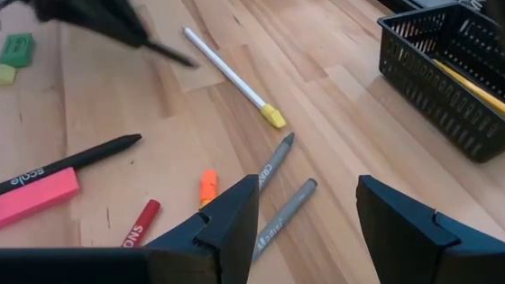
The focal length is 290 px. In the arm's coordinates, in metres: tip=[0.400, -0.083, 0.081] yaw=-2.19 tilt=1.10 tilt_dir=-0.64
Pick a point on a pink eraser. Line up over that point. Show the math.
Pink eraser: pixel (36, 196)
Where the gripper would land: (294, 267)
Offset right in the image ≈ -0.164 m
Offset up in the image ≈ 0.035 m
Image right, in the arm's axes = (cos(yaw), sin(yaw)) = (cos(-2.19), sin(-2.19)) = (-0.580, -0.814)
Image up, in the arm's axes = (-sin(yaw), cos(yaw)) = (0.814, -0.580)
Move = offset right * image right + offset up * image up = -0.164 * (-0.580, -0.814) + 0.035 * (0.814, -0.580) = (0.124, 0.113) m
Target = tip + move = (0.400, -0.083) + (0.124, 0.113) = (0.524, 0.030) m
Length of the move = sqrt(0.124^2 + 0.113^2) = 0.168 m
Lined up to begin with (within 0.02 m)? 0.168 >= 0.02, so no
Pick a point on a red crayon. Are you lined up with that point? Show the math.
Red crayon: pixel (136, 233)
Where the gripper would land: (294, 267)
Offset right in the image ≈ -0.096 m
Offset up in the image ≈ 0.015 m
Image right, in the arm's axes = (cos(yaw), sin(yaw)) = (cos(-2.19), sin(-2.19)) = (-0.580, -0.814)
Image up, in the arm's axes = (-sin(yaw), cos(yaw)) = (0.814, -0.580)
Move = offset right * image right + offset up * image up = -0.096 * (-0.580, -0.814) + 0.015 * (0.814, -0.580) = (0.068, 0.069) m
Target = tip + move = (0.400, -0.083) + (0.068, 0.069) = (0.468, -0.014) m
Length of the move = sqrt(0.068^2 + 0.069^2) = 0.097 m
Lined up (within 0.02 m)? 0.097 >= 0.02, so no
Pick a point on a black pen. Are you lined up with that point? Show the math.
Black pen: pixel (98, 152)
Where the gripper would land: (294, 267)
Offset right in the image ≈ -0.141 m
Offset up in the image ≈ 0.072 m
Image right, in the arm's axes = (cos(yaw), sin(yaw)) = (cos(-2.19), sin(-2.19)) = (-0.580, -0.814)
Image up, in the arm's axes = (-sin(yaw), cos(yaw)) = (0.814, -0.580)
Move = offset right * image right + offset up * image up = -0.141 * (-0.580, -0.814) + 0.072 * (0.814, -0.580) = (0.140, 0.073) m
Target = tip + move = (0.400, -0.083) + (0.140, 0.073) = (0.540, -0.010) m
Length of the move = sqrt(0.140^2 + 0.073^2) = 0.158 m
Lined up (within 0.02 m)? 0.158 >= 0.02, so no
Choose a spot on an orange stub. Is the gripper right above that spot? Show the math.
Orange stub: pixel (208, 182)
Where the gripper would land: (294, 267)
Offset right in the image ≈ -0.058 m
Offset up in the image ≈ 0.051 m
Image right, in the arm's axes = (cos(yaw), sin(yaw)) = (cos(-2.19), sin(-2.19)) = (-0.580, -0.814)
Image up, in the arm's axes = (-sin(yaw), cos(yaw)) = (0.814, -0.580)
Move = offset right * image right + offset up * image up = -0.058 * (-0.580, -0.814) + 0.051 * (0.814, -0.580) = (0.075, 0.018) m
Target = tip + move = (0.400, -0.083) + (0.075, 0.018) = (0.475, -0.065) m
Length of the move = sqrt(0.075^2 + 0.018^2) = 0.077 m
Lined up (within 0.02 m)? 0.077 >= 0.02, so no
